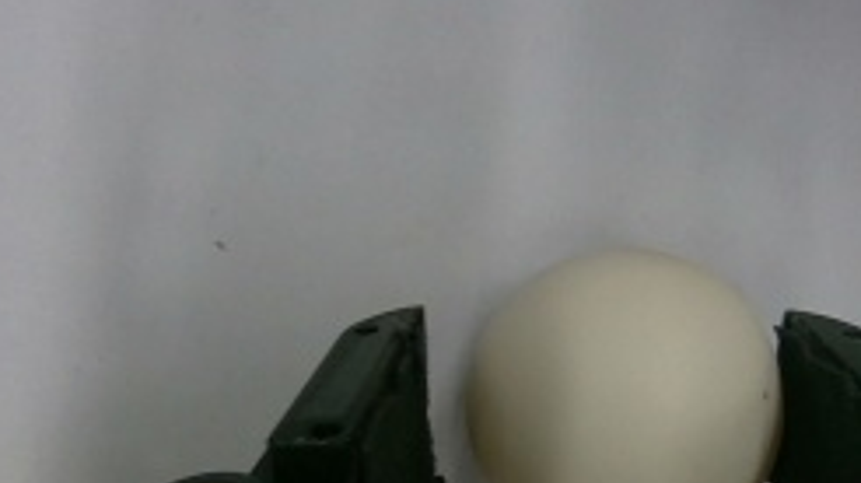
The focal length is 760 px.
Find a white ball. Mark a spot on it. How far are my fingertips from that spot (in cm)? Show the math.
Where the fingertips would meet: at (596, 394), depth ~ 11.4 cm
White ball: at (621, 393), depth ~ 8.0 cm
Ahead = object depth - fingertip depth = 8.0 - 11.4 = -3.4 cm
Right of the fingertips ~ 0.0 cm
Down from the fingertips ~ -0.2 cm
Total distance = sqrt(ahead**2 + right**2 + down**2) = sqrt((-3.4)**2 + 0.0**2 + (-0.2)**2) = 3.4 cm
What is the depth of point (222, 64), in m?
0.124
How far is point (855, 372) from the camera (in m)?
0.080
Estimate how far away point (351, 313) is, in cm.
12.1
